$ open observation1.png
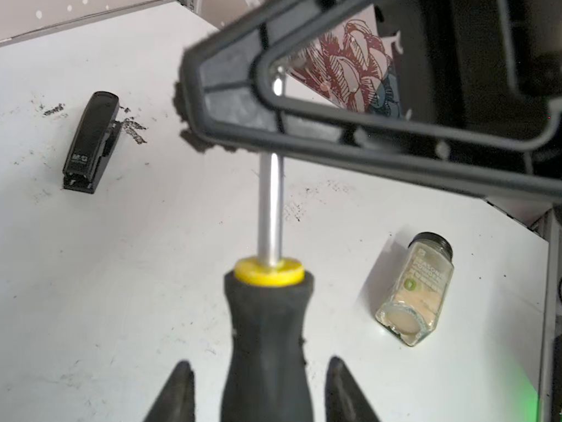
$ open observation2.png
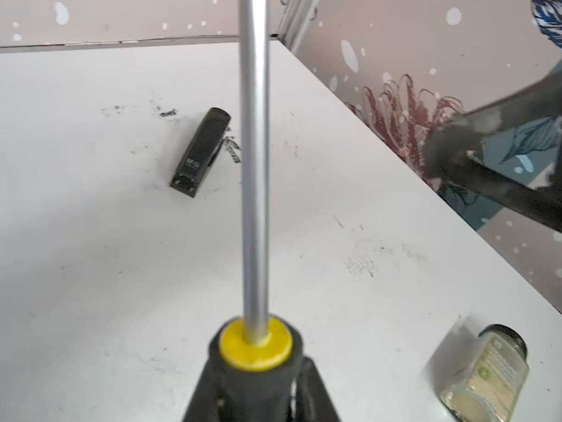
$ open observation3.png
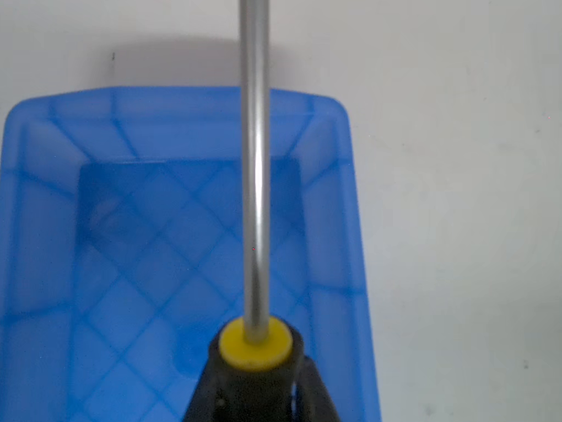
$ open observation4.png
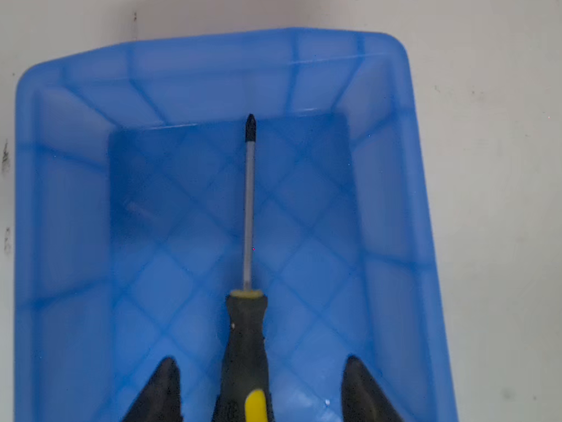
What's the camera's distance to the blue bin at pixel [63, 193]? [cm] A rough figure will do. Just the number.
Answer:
13
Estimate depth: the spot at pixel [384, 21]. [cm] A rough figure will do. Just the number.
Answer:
19
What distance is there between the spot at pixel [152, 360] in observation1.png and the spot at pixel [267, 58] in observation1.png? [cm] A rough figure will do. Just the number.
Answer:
28
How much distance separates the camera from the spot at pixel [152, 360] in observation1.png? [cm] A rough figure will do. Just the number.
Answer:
29
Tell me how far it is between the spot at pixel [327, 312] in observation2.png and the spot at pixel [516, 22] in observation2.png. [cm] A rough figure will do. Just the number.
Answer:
46
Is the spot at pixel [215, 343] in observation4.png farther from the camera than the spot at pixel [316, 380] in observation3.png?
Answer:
Yes
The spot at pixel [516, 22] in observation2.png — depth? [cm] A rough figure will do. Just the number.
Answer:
52
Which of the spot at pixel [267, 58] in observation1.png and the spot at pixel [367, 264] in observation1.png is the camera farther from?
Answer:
spot at pixel [367, 264] in observation1.png
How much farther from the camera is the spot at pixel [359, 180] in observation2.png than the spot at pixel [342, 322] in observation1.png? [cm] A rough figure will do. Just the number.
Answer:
18
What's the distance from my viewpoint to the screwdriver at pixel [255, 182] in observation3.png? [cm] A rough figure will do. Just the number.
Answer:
7
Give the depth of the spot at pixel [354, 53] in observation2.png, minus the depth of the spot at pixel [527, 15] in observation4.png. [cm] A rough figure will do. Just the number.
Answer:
51
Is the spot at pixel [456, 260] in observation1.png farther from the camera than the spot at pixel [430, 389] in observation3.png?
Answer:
Yes
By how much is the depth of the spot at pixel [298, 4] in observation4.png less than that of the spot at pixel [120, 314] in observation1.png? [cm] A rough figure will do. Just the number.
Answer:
12
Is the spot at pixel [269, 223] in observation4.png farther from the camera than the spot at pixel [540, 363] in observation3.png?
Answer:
No
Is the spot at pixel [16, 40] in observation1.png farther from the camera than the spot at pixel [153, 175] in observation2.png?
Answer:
Yes
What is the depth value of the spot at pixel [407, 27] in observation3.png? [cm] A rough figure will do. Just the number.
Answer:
24
